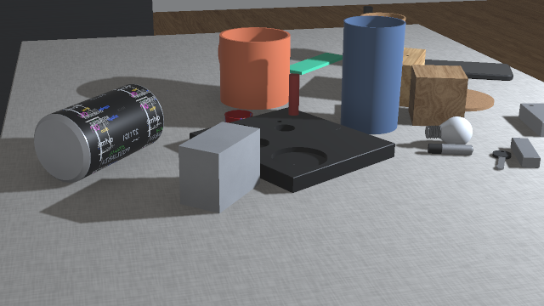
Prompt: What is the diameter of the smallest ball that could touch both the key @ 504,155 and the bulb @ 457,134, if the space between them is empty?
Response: 3 cm

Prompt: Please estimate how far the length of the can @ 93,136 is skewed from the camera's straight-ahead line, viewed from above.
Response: 27°

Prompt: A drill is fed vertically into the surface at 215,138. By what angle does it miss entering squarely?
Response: 0°

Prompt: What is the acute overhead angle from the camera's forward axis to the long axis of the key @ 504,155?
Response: 9°

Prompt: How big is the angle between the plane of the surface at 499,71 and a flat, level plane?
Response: 2°

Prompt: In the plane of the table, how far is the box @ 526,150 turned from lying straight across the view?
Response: 85°

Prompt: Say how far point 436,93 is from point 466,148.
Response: 10 cm

